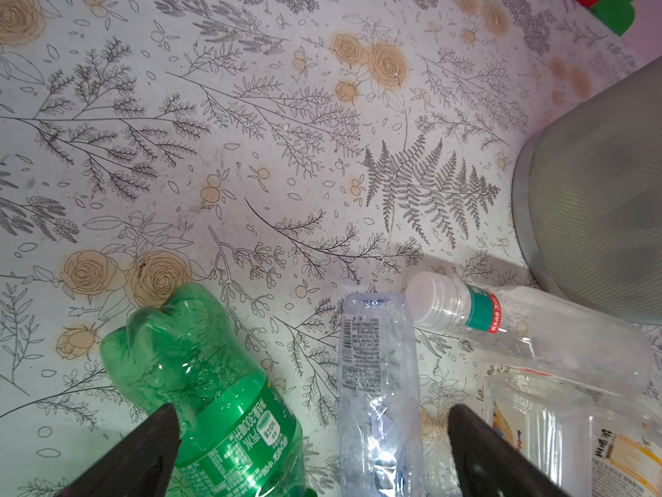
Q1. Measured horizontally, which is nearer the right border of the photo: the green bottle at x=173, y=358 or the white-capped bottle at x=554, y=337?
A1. the white-capped bottle

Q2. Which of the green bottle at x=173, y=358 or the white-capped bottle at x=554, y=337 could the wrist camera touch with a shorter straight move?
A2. the green bottle

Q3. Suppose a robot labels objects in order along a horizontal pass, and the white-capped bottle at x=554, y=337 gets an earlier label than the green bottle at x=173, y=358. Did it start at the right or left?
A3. right

